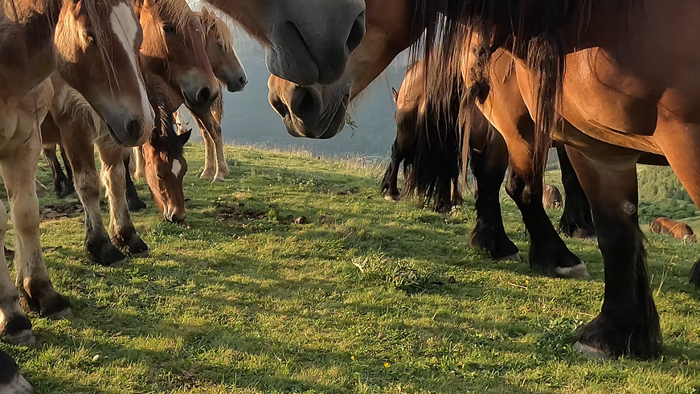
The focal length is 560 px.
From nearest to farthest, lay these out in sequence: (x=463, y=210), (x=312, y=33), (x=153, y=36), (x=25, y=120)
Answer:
(x=312, y=33)
(x=25, y=120)
(x=153, y=36)
(x=463, y=210)

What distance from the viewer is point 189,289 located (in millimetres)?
4156

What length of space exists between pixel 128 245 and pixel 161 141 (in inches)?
54.9

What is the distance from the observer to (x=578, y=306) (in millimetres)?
4231

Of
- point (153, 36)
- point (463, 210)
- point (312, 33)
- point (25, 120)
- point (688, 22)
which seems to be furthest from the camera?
point (463, 210)

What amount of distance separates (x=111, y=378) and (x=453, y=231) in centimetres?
439

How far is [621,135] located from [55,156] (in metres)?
7.62

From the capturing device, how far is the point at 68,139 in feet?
15.9

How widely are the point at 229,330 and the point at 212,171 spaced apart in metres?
6.30

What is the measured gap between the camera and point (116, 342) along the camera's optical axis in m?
3.15

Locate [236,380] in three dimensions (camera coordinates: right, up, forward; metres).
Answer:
(-0.58, -0.92, 2.78)

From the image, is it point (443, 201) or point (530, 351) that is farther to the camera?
point (443, 201)

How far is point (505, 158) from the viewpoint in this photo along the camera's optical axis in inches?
226

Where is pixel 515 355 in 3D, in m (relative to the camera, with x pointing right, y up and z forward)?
(0.90, -0.88, 3.33)

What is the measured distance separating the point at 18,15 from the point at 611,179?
3.69 meters

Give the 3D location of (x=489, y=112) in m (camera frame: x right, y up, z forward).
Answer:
(1.12, 0.70, 4.88)

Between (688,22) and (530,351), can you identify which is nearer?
(688,22)

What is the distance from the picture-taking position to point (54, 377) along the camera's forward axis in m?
2.69

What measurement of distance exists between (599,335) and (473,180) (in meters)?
3.01

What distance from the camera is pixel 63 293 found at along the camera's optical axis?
3.85 meters

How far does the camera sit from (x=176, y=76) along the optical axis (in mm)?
5562

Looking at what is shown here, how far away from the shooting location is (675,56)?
8.18 feet
